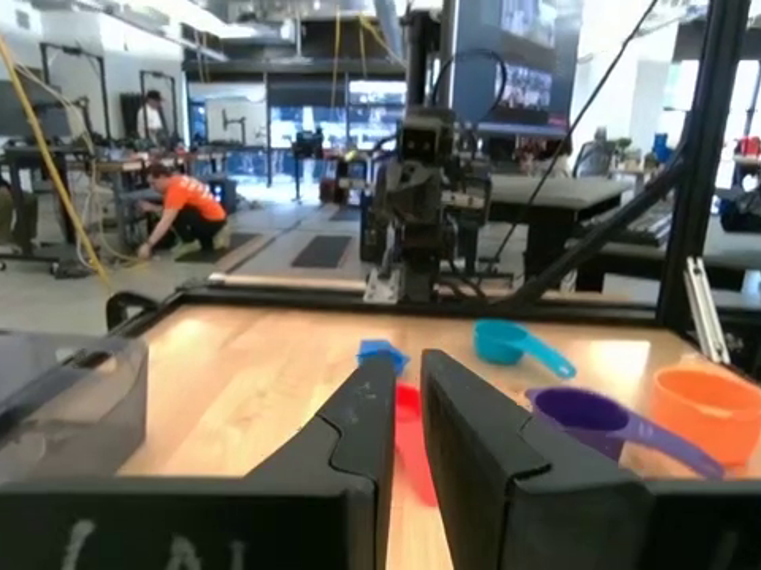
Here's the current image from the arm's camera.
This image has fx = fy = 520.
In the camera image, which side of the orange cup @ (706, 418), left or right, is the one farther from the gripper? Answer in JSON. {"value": "right"}
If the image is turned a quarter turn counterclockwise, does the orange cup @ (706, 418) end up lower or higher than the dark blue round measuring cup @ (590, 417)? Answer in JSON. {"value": "higher"}
